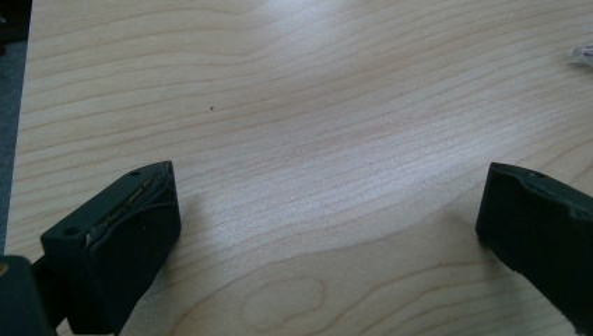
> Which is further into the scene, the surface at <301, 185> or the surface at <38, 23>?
surface at <38, 23>
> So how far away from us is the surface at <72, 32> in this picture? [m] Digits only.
0.132
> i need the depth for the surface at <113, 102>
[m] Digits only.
0.117
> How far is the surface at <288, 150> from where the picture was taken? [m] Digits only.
0.108
